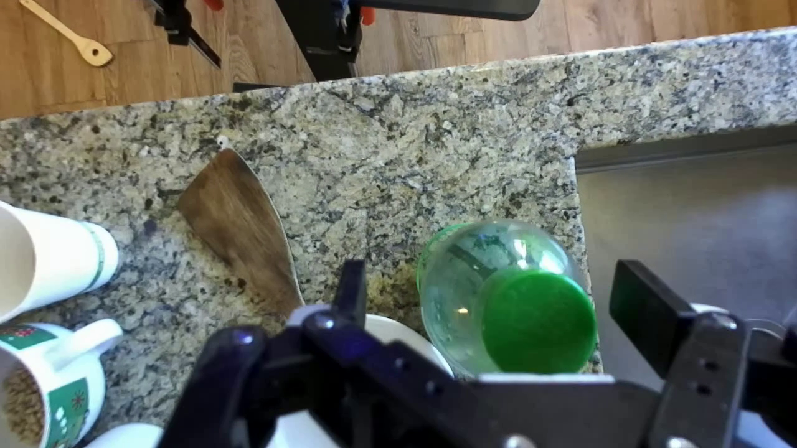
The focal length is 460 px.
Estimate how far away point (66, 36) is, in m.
1.32
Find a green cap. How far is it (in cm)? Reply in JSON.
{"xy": [538, 322], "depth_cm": 15.9}
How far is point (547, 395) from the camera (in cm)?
9.2
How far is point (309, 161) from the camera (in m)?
0.42
